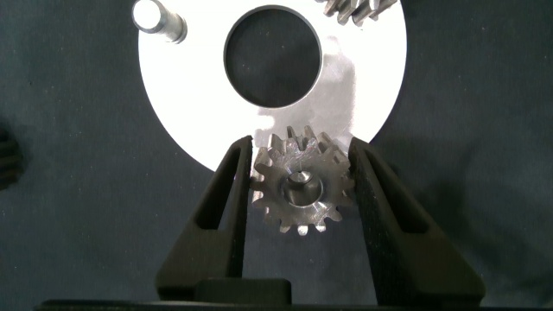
Guess how far the planetary gears at column 301, row 192 is from the lens.
(1) 0.12 m
(2) 0.07 m
1
What's the range from the camera to the white disc at column 371, row 78?
(1) 1.33 m
(2) 0.30 m
(3) 0.63 m
(4) 0.15 m
4
Need to know the nearer one: pixel column 186, row 34 or pixel column 504, row 288.
(1) pixel column 186, row 34
(2) pixel column 504, row 288
1
Depth-wise, how much farther is pixel column 206, row 85 than pixel column 438, row 241?
(1) 0.03 m
(2) 0.02 m
(3) 0.07 m
3
What's the depth to pixel column 454, row 186?
(1) 0.17 m
(2) 0.11 m
1
